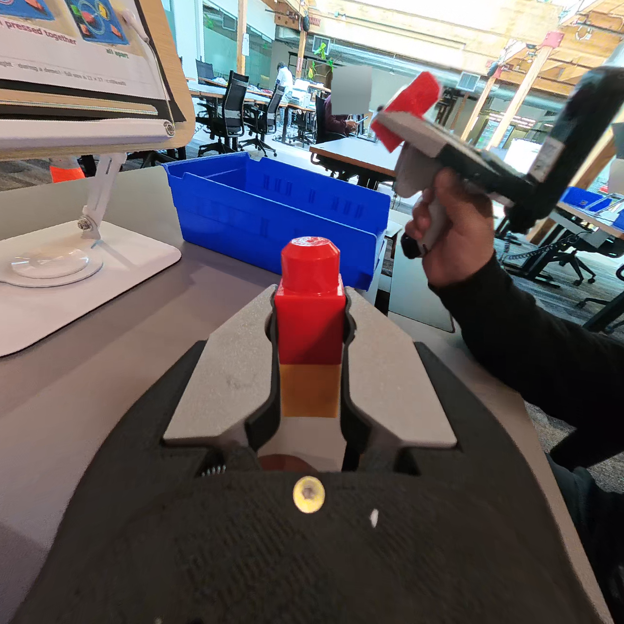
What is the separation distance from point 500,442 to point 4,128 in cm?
28.5

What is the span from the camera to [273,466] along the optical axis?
18.5 cm

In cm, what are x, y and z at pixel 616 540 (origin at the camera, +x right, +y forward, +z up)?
(36.7, 31.6, -27.6)

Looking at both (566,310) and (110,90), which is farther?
(566,310)

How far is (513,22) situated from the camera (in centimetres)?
463.8

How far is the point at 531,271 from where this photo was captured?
2639 millimetres

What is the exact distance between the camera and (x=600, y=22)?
4256 mm

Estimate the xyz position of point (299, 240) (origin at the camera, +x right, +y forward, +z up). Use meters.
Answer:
(-0.006, 0.121, 0.033)

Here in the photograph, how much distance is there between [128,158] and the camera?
2742 mm

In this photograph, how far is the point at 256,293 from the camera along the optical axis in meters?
0.33

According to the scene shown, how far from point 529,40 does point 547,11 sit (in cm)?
35.6

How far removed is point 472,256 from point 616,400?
0.23m

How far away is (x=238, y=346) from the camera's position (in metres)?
0.09

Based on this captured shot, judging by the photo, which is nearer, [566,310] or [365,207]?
[365,207]

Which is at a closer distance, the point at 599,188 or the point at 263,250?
the point at 263,250

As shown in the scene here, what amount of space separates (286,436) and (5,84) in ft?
0.99

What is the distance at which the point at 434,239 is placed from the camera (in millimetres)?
306
